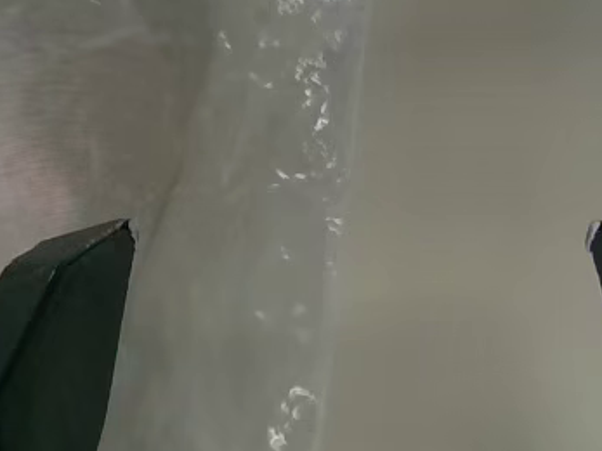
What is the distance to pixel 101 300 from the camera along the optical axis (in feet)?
0.285

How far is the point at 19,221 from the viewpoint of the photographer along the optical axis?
116 mm

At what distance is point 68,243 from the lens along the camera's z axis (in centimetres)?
8.9

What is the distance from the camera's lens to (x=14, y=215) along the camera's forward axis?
4.57 inches

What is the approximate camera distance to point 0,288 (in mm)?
74

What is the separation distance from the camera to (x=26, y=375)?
0.217ft

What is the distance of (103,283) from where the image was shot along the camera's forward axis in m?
0.088
